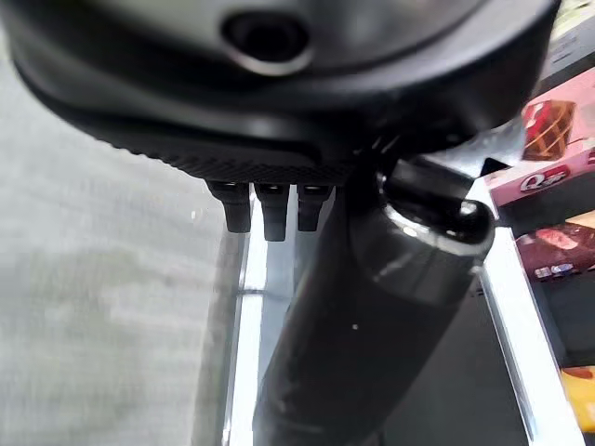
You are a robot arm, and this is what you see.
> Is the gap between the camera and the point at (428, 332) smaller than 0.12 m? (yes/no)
Yes.
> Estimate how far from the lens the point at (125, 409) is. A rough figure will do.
0.44 m.
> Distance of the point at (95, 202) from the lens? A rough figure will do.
0.50 m.
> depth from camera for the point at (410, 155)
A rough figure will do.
0.06 m.
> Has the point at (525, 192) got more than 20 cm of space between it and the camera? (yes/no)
Yes.
